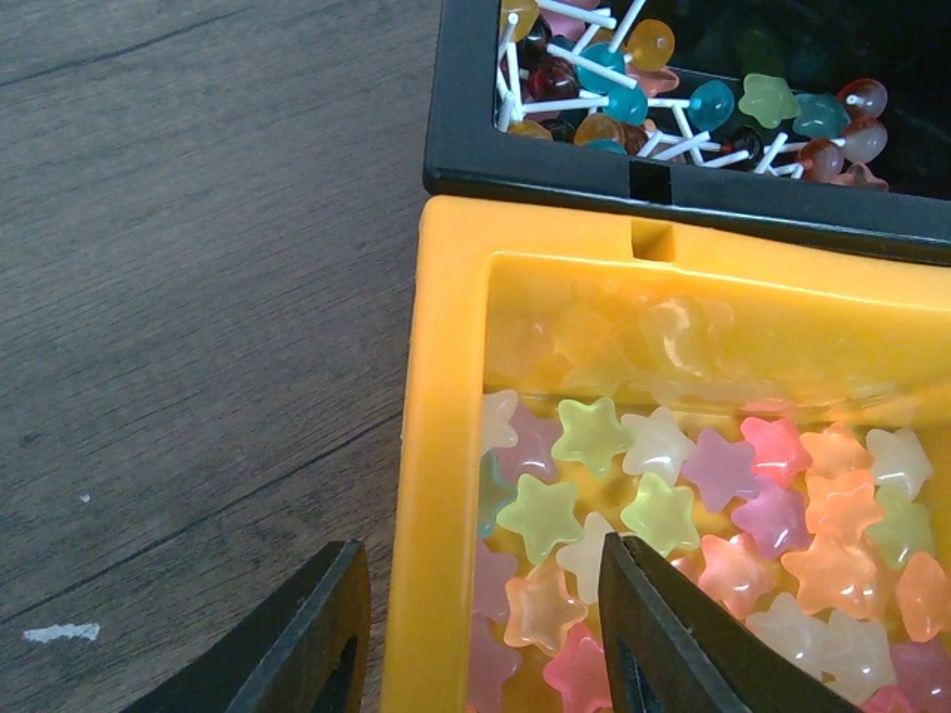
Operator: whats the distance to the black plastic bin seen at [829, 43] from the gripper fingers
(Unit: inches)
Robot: 7.8 in
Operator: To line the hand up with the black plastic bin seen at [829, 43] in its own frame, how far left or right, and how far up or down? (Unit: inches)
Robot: Right: 4.4 in, up: 3.4 in
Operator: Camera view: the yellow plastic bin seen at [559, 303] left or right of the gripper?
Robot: Right
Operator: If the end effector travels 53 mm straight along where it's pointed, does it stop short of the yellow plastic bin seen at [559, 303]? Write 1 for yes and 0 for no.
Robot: 0
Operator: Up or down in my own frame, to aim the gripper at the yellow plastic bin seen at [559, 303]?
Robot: Up
